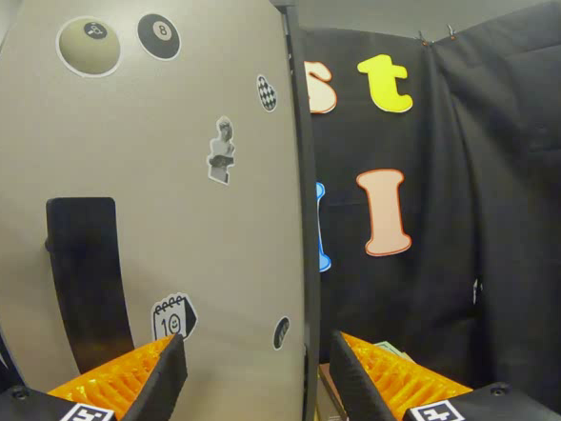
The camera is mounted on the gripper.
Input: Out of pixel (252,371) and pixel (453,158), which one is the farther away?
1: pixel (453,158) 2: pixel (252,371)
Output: 1
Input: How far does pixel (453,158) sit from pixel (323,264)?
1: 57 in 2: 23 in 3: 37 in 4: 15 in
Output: 2
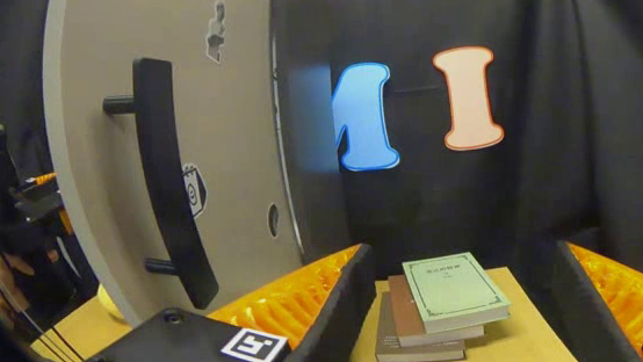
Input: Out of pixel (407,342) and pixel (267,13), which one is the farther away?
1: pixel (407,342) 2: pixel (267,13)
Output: 1
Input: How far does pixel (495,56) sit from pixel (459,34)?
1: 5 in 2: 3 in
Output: 1
